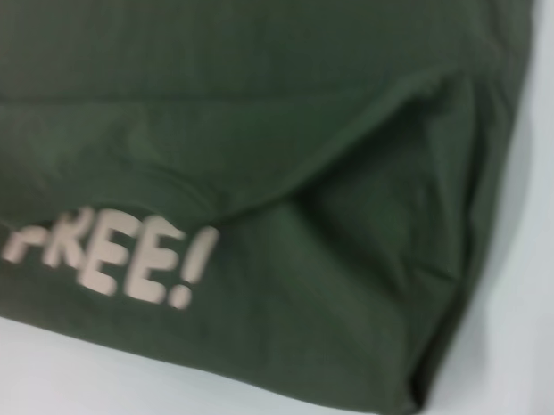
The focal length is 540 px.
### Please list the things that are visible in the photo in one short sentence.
A dark green fabric item with pale lettering is lying on a white surface.

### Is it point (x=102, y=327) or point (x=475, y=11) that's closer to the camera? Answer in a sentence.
The nearer one is point (x=475, y=11).

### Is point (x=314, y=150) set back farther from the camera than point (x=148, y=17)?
No

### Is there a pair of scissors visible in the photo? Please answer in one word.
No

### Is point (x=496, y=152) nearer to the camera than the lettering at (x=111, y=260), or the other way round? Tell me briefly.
point (x=496, y=152)

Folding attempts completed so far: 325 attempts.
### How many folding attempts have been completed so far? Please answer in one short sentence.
A total of 325 folding attempts have been completed so far.

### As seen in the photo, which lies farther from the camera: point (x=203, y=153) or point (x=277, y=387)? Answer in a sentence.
It's point (x=203, y=153).

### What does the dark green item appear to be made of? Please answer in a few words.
Woven fabric, possibly cotton.

